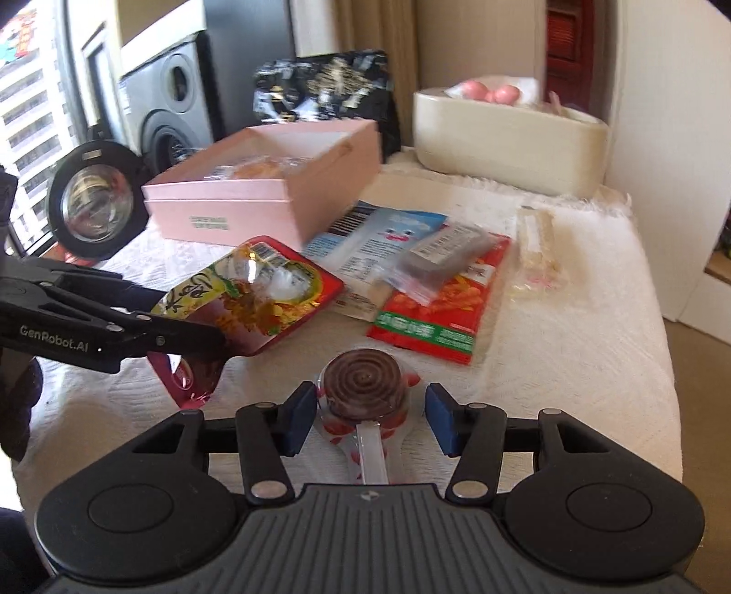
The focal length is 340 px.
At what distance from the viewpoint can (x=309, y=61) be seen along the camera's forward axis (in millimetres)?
377

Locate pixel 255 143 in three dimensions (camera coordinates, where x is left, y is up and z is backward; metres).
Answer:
(0.158, 0.230, -0.419)

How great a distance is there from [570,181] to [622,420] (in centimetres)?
27.3

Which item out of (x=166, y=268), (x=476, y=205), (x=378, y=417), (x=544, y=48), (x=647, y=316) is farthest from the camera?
(x=544, y=48)

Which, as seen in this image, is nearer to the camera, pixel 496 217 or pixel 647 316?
pixel 647 316

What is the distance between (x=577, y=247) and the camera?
10.23 inches

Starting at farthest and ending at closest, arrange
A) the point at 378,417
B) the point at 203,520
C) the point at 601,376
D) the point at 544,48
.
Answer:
the point at 544,48 > the point at 601,376 > the point at 378,417 > the point at 203,520

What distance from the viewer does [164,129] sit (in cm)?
83.5

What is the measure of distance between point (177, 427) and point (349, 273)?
0.535 feet

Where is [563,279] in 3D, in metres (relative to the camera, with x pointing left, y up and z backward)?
(-0.148, 0.022, -0.229)

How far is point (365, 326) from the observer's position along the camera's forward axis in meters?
0.209

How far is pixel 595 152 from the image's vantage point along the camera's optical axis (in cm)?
28.0

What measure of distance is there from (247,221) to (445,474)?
236 mm

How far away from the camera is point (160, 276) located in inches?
10.71

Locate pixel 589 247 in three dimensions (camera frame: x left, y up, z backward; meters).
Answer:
(-0.201, 0.055, -0.259)

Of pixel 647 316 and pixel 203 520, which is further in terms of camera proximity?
pixel 647 316

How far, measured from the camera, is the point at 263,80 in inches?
16.74

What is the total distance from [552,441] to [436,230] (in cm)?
21.6

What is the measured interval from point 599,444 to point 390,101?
1.428 feet

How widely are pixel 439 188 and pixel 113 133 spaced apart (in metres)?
1.722

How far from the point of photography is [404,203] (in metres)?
0.329

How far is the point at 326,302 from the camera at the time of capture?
19.9 centimetres

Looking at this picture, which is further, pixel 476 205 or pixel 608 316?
pixel 476 205
